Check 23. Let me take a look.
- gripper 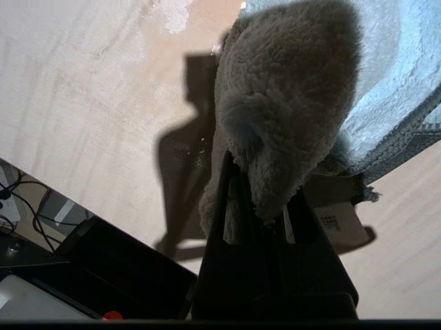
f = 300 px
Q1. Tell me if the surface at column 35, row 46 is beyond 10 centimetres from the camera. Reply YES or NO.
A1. YES.

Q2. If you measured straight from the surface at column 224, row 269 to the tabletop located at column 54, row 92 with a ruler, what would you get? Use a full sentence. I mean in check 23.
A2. The distance from the surface at column 224, row 269 to the tabletop located at column 54, row 92 is 16.5 centimetres.

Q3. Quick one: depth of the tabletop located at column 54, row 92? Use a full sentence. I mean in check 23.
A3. The tabletop located at column 54, row 92 sits 18.4 centimetres from the camera.

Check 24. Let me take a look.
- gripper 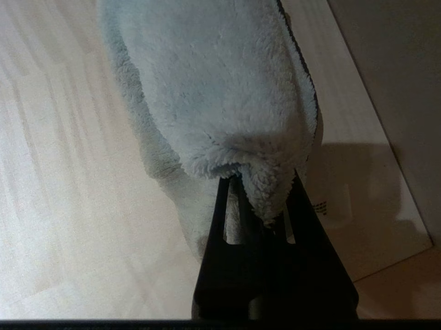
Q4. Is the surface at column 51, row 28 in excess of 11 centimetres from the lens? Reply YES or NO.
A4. YES.

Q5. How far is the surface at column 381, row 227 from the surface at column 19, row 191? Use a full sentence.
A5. The real-world distance between the surface at column 381, row 227 and the surface at column 19, row 191 is approximately 24.2 centimetres.

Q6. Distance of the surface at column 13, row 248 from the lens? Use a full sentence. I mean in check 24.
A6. The surface at column 13, row 248 lies at roughly 19.5 centimetres from the camera.

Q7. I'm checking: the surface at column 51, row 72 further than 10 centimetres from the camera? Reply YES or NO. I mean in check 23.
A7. YES.

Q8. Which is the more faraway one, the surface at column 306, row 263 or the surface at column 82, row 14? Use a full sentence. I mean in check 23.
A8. Depth comparison of the surface at column 306, row 263 and the surface at column 82, row 14: the farther is the surface at column 82, row 14.

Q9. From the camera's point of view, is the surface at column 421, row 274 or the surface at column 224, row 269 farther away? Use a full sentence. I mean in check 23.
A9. In terms of distance to the camera, between the surface at column 224, row 269 and the surface at column 421, row 274 the larger belongs to the surface at column 421, row 274.

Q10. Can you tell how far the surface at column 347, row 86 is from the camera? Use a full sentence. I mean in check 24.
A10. The camera sees the surface at column 347, row 86 at a depth of 19.9 centimetres.

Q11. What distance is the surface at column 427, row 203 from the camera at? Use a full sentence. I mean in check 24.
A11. The distance from the camera to the surface at column 427, row 203 is 17.6 centimetres.

